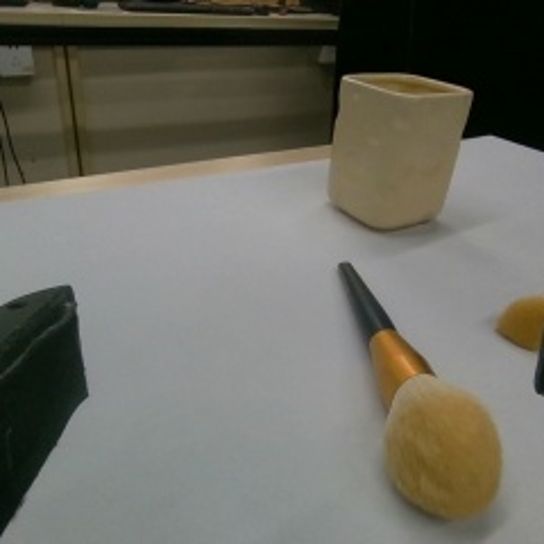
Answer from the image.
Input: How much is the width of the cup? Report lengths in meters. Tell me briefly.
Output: Looks like 0.094 m.
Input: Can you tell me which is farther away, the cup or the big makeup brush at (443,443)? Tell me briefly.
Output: It's the cup.
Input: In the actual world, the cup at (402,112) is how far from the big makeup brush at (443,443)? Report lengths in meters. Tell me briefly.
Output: roughly 0.247 m
